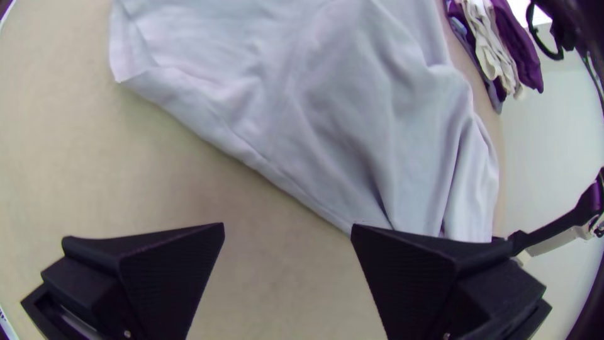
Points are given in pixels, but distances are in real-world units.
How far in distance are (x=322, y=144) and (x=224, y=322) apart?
0.533 ft

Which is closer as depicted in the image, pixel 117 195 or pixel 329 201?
pixel 117 195

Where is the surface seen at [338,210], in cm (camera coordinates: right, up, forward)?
(4.1, -2.9, 16.9)

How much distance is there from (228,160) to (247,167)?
1.4cm

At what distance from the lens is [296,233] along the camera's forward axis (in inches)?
6.42

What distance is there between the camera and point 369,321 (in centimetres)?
19.8

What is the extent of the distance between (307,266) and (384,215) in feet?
0.261

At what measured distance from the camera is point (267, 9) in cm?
14.9

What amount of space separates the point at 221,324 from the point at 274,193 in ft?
0.390

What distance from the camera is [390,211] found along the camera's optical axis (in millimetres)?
173

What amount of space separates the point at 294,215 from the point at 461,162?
0.233m

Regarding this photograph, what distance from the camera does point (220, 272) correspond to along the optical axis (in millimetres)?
142

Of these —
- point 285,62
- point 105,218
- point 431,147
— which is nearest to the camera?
point 105,218

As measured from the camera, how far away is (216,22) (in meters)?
0.136

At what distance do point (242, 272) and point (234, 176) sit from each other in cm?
7.1

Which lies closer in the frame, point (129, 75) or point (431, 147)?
point (129, 75)

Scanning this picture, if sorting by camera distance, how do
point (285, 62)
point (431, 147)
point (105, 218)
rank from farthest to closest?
point (431, 147), point (285, 62), point (105, 218)

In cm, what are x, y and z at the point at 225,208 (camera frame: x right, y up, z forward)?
(-4.2, -2.3, 14.4)

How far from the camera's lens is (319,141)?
6.10 inches

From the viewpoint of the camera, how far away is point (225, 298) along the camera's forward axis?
0.143 m

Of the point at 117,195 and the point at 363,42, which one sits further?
the point at 363,42

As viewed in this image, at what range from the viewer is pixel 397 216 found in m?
0.177

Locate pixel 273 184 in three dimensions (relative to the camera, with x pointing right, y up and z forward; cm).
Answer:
(-1.0, -0.8, 15.6)
